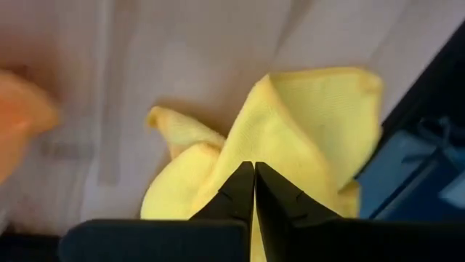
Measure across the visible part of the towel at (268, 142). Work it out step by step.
Physical size ≈ 17.2 cm
Opposite edges: (167, 144), (377, 141)
Size in the image = √((377 − 167)² + (144 − 141)²) = 210 px
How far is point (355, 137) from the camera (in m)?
0.192
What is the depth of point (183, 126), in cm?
16.6
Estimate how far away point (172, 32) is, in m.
0.145
